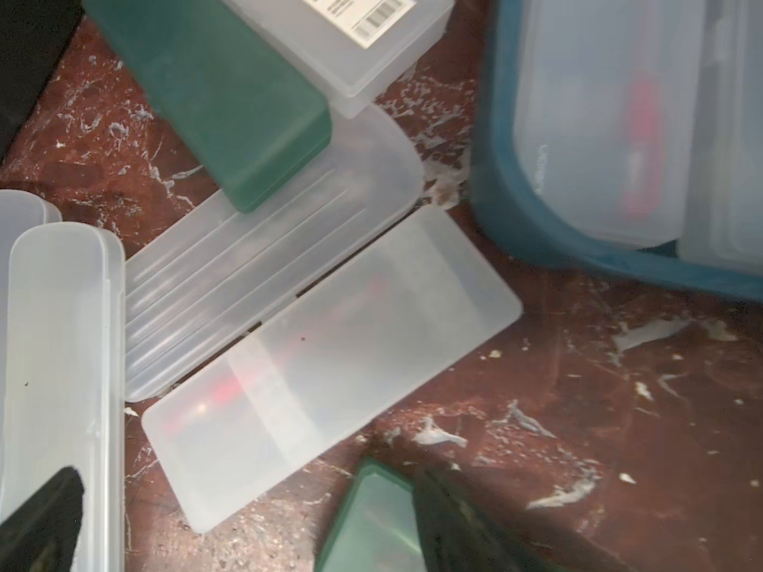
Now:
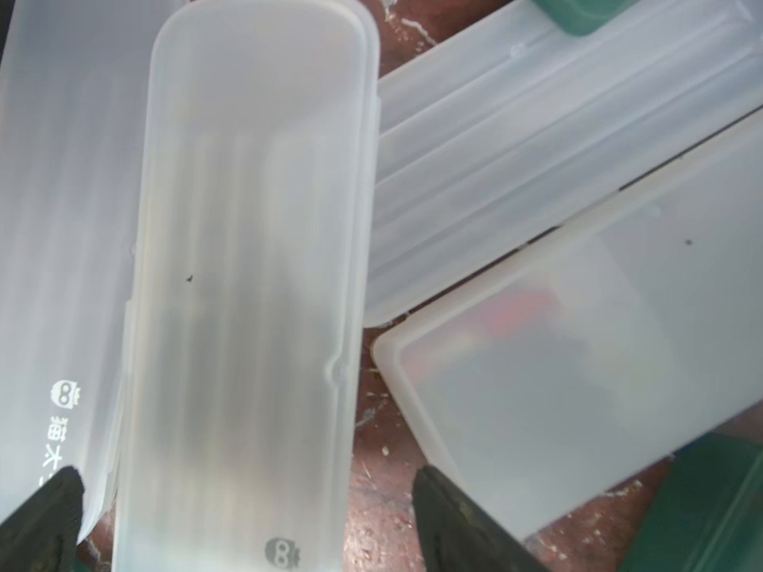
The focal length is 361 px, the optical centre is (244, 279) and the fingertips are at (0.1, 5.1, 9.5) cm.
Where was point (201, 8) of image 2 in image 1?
[27, 237]
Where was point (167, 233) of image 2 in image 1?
[19, 358]
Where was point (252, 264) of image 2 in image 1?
[53, 375]
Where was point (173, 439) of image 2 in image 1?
[23, 476]
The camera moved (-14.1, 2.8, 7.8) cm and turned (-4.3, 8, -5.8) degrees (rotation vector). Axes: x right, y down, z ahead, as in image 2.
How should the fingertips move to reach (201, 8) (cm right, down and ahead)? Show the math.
Same point in image 1: (27, 237)
Lens distortion: small
With the camera's turn undone = (27, 237) rotated by (4.3, -8, 5.8) degrees = (-45, 176)
Disparity in x = -45 - 201 = -246 px
Pixels from centre = -45 - 244 = -289 px
Depth = (focal length * move right - pixels from centre * move ahead) / disparity = (361 * (-14.1) - (-289) * 7.8) / (-246) = (-5090.1 - (-2254.2)) / (-246) = -2835.9 / (-246) = 11.5 cm
Right of the camera ~ -1.4 cm
Down from the camera ~ -8.1 cm
Offset = (right, down, depth) - fingertips = (-1.4, -8.1, 11.5) - (0.1, 5.1, 9.5) = (-1.5, -13.2, 2.0) cm
Between the fingers? no
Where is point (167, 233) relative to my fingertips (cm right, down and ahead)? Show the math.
Same point in image 1: (19, 358)
Lens distortion: small
With the camera's turn undone = (19, 358) rotated by (4.3, -8, 5.8) degrees = (-61, 309)
Disparity in x = -61 - 167 = -228 px
Pixels from centre = -61 - 244 = -305 px
Depth = (focal length * move right - pixels from centre * move ahead) / disparity = (361 * (-14.1) - (-305) * 7.8) / (-228) = (-5090.1 - (-2379)) / (-228) = -2711.1 / (-228) = 11.9 cm
Right of the camera = (x - centre x) * depth / focal length = (167 - 244) * 11.9 / 361 = -2.5 cm
Down from the camera = (y - centre y) * depth / focal length = (233 - 279) * 11.9 / 361 = -1.5 cm
Offset = (right, down, depth) - fingertips = (-2.5, -1.5, 11.9) - (0.1, 5.1, 9.5) = (-2.6, -6.6, 2.4) cm
Between the fingers? no
